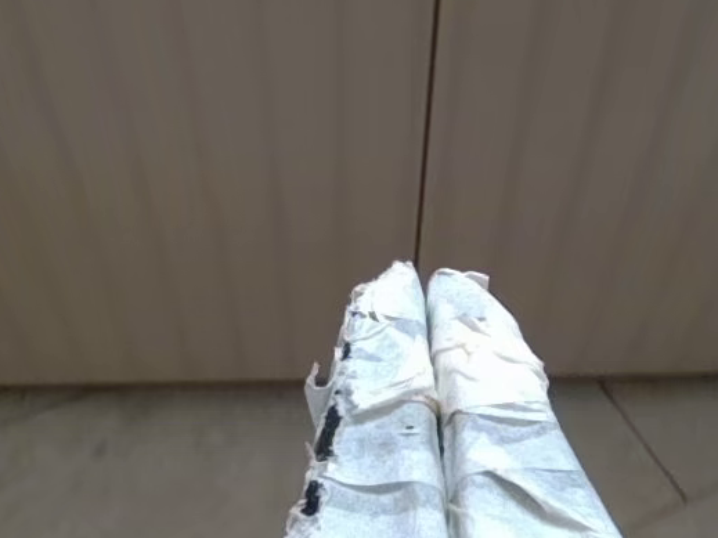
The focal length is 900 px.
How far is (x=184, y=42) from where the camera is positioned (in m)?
0.54

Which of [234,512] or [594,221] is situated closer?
[594,221]

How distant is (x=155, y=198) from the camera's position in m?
0.64

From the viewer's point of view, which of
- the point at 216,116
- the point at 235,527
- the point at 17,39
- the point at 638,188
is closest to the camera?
the point at 17,39

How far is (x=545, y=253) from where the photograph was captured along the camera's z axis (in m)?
0.69

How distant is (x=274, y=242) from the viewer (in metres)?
0.68

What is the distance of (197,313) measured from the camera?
0.74 m

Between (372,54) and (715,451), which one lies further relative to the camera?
(715,451)

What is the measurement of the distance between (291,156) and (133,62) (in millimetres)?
118

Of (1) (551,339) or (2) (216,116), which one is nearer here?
(2) (216,116)

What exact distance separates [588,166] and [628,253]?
10.5 centimetres

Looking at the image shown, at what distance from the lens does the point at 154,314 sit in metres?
0.74

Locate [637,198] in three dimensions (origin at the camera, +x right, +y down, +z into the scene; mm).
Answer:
(197, -49, 649)

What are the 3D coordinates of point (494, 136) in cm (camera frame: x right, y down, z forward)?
(8.8, -8.5, 60.1)

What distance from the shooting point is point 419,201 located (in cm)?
64.6

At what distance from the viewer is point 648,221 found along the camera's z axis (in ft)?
2.19

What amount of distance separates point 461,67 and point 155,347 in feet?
1.23

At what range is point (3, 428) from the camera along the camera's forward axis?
0.85 meters

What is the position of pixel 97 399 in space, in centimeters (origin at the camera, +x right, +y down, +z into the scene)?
(-25.5, 12.7, 87.3)

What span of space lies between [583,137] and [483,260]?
0.13 meters

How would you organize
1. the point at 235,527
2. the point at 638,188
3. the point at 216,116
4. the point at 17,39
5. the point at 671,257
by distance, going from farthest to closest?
the point at 235,527, the point at 671,257, the point at 638,188, the point at 216,116, the point at 17,39

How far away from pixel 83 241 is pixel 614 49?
0.39 m

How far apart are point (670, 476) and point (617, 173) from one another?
1.101ft
